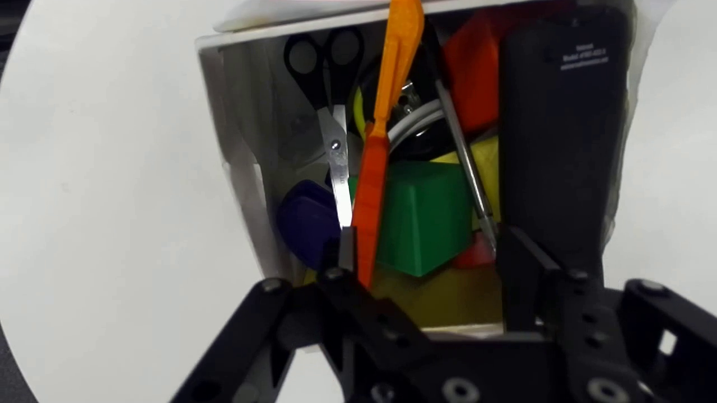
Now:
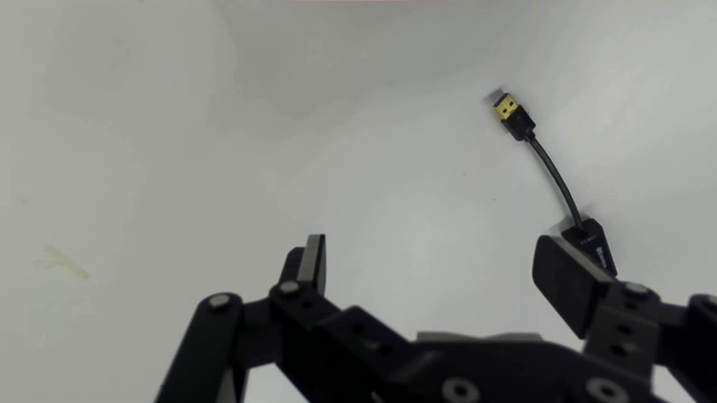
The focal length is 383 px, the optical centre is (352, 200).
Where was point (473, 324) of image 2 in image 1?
out of view
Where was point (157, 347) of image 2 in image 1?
out of view
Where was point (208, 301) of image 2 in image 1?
on the gripper
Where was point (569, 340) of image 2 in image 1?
out of view
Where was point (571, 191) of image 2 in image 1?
hidden
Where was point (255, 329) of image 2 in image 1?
on the gripper
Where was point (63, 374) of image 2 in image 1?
out of view
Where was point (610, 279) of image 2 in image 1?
on the gripper
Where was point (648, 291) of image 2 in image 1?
on the gripper
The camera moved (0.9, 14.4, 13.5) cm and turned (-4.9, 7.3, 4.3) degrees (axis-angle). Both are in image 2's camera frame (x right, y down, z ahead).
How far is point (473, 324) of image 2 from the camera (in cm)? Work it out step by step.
Match in image 1: out of view, so can't triangulate
Depth: about 36.3 cm
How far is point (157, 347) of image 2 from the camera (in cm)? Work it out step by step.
Match in image 1: out of view, so can't triangulate
Depth: about 34.4 cm
